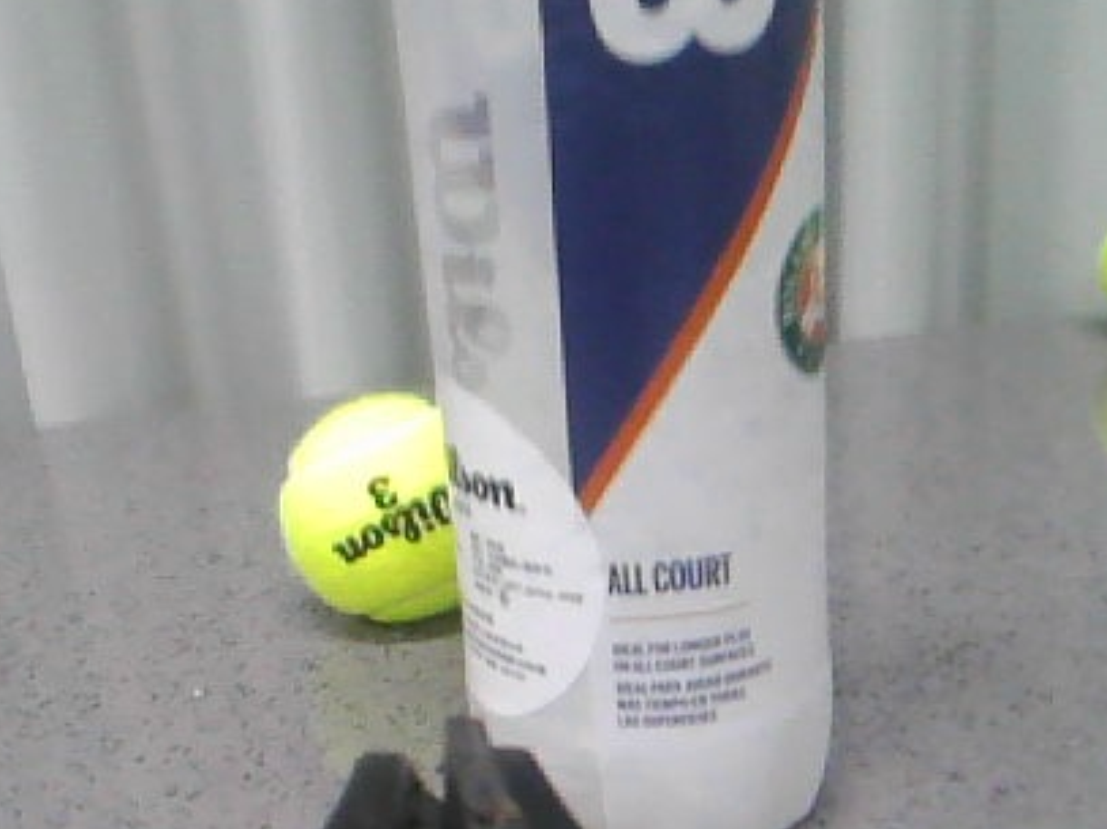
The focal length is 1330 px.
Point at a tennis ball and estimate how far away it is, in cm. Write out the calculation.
Position in the image: (365, 515)
Opposite edges: (353, 401), (376, 620)
Apparent span = √((376 − 353)² + (620 − 401)²) = 220 px
Real span ≈ 6.4 cm
Depth = focal length × real span ÷ apparent span = 1330 × 6.4 ÷ 220 = 38.7 cm
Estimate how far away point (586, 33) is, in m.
0.205
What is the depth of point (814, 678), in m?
0.260
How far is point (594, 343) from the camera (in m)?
0.223
